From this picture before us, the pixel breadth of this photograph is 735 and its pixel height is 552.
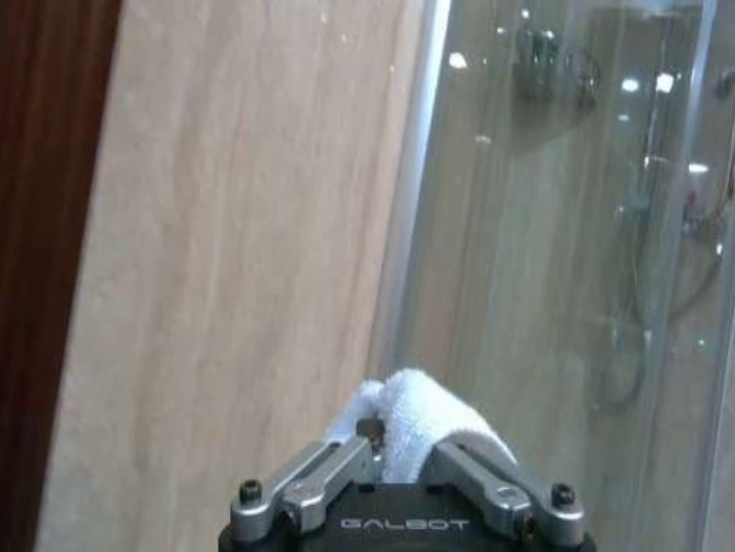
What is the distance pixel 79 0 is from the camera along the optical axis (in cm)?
28.6

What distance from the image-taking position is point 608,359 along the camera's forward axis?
2.117 feet

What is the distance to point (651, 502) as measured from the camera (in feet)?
2.01

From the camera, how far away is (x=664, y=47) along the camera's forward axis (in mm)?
659

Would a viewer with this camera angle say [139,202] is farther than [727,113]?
No

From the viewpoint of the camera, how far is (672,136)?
0.64 metres

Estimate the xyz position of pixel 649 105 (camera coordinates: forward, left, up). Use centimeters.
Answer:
(65.9, -40.1, 18.2)

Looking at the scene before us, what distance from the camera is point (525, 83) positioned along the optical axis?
0.73 m

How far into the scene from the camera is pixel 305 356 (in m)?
0.60

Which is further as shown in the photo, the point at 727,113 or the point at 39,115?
the point at 727,113

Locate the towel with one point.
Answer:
[412,416]

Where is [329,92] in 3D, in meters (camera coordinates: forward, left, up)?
(0.557, 0.045, 0.164)

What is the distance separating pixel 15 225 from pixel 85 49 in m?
0.09

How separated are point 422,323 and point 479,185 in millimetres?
189

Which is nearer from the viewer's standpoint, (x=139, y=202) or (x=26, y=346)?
(x=26, y=346)

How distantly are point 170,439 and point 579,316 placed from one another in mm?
544

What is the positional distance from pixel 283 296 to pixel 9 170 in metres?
0.30

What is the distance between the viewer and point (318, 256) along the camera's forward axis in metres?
0.59
